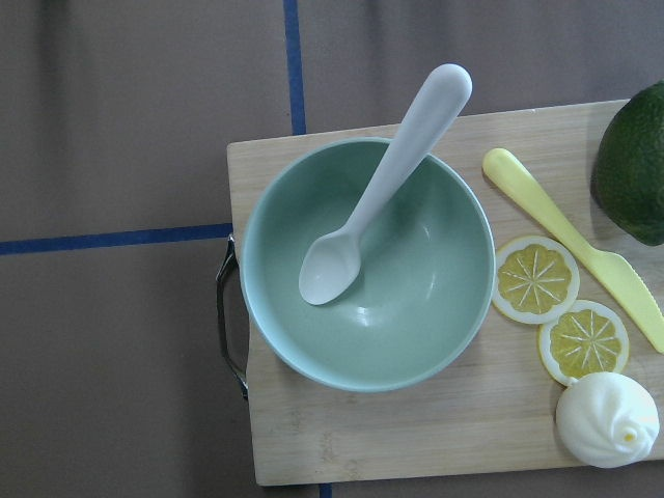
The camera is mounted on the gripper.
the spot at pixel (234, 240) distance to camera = 33.5 cm
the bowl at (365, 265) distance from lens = 30.7 cm
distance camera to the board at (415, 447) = 32.4 cm
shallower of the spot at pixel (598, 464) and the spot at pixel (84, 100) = the spot at pixel (598, 464)
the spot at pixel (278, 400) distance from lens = 33.0 cm
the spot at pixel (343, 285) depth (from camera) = 29.6 cm
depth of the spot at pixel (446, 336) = 26.3 cm
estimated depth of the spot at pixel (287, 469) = 32.8 cm
